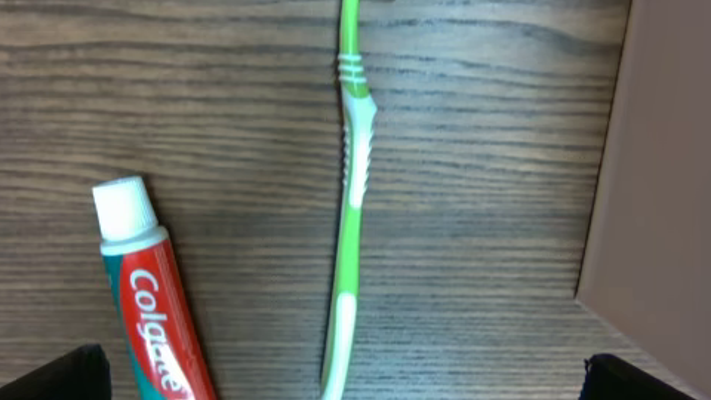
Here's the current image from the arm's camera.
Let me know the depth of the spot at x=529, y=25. approx. 167 mm
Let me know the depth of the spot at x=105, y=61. approx. 165 mm
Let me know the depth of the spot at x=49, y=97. approx. 166 mm
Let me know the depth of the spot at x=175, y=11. approx. 163 mm
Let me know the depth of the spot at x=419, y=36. approx. 167 mm
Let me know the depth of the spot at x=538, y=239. approx. 180 mm
